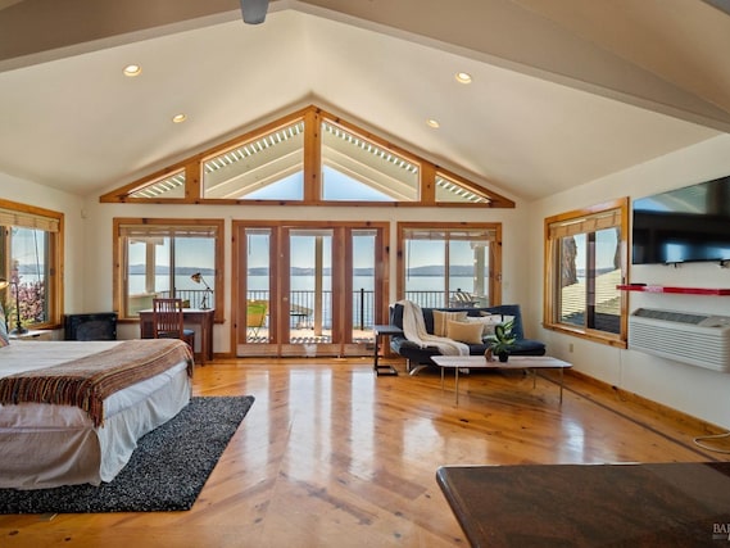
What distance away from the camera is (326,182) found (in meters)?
6.07

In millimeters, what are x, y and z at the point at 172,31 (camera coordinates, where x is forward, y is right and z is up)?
(2723, -1300, 1635)

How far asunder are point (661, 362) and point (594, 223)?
1716mm

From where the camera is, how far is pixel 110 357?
113 inches

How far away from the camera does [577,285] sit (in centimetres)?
530

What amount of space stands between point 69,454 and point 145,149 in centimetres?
393

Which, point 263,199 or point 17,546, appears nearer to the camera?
point 17,546

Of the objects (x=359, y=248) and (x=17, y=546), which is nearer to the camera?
(x=17, y=546)

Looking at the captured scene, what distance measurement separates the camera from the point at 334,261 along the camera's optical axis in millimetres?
6064

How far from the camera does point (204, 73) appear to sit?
402cm

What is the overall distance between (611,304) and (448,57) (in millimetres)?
3192

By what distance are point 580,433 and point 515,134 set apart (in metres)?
2.98

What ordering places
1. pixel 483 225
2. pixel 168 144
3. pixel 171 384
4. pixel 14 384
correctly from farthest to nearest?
1. pixel 483 225
2. pixel 168 144
3. pixel 171 384
4. pixel 14 384

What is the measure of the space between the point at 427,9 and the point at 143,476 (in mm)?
3556

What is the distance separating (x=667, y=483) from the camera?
86 centimetres

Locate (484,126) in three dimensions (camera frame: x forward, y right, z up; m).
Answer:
(4.56, 1.30, 1.61)

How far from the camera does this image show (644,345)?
12.6 feet

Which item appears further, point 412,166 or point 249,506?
point 412,166

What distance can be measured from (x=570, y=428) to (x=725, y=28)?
2.88 metres

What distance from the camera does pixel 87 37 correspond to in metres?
2.58

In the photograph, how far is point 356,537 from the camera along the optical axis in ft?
6.50

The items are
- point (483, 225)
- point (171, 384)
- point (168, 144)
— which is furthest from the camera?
point (483, 225)

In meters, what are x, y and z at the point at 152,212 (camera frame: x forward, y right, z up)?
(5.78, -3.06, 0.88)
